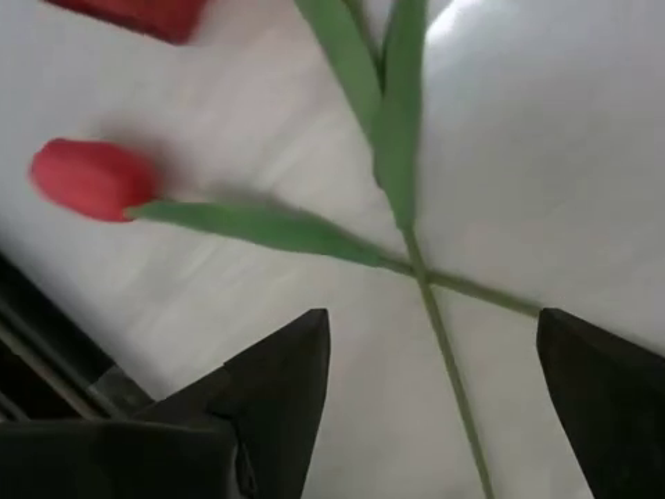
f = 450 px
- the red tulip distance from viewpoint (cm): 17.4
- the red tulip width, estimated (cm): 3.1
